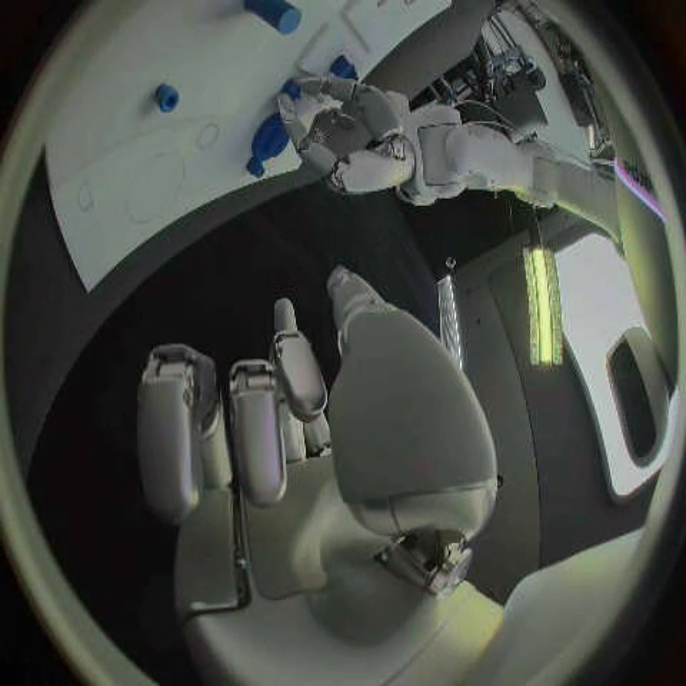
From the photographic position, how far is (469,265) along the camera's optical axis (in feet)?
8.53

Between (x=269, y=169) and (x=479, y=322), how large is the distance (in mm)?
2618

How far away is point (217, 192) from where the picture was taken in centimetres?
19.1

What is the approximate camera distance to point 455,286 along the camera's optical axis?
269.4 cm

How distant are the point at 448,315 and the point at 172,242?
303.0cm

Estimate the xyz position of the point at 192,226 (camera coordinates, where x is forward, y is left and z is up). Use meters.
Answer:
(0.215, 0.215, 0.137)

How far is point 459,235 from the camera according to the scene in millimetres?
2556

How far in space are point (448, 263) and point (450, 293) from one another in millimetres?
518

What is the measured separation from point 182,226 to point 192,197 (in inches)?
2.60

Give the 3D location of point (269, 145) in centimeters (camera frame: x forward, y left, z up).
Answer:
(18.4, 8.7, 19.9)

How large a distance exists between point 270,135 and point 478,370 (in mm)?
2356

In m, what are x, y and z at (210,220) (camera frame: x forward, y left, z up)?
(0.246, 0.206, 0.157)

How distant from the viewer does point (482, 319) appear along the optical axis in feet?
6.65

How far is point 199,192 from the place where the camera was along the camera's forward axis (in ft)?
0.53

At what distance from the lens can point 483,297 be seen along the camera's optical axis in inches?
83.89

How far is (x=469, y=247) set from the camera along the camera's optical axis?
255.6 cm

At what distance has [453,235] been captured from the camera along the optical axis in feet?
8.57
